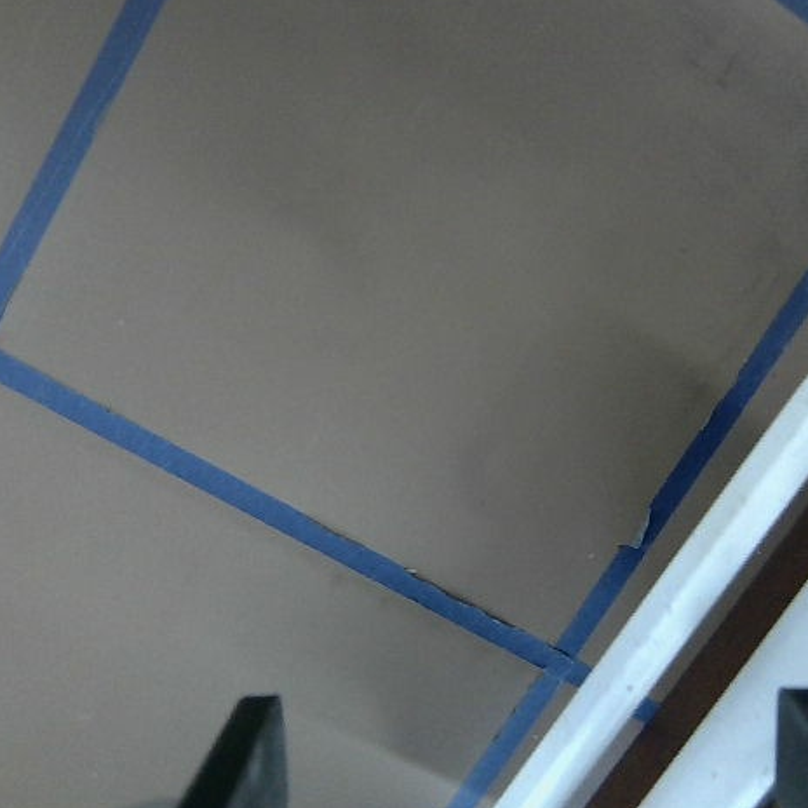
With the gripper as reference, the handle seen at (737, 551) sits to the right.
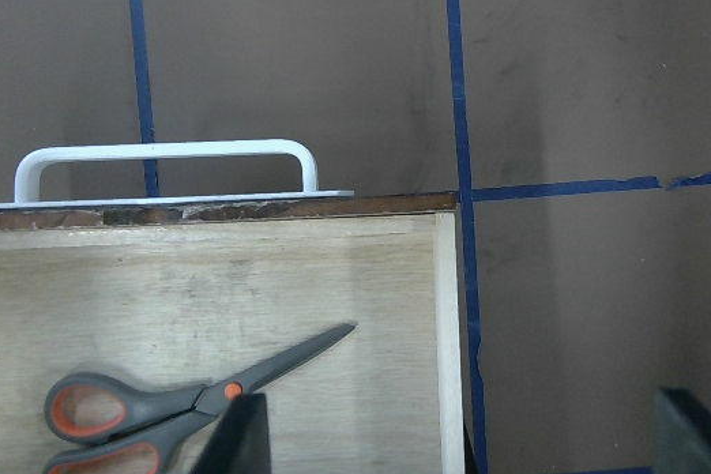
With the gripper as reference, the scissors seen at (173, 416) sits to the left.
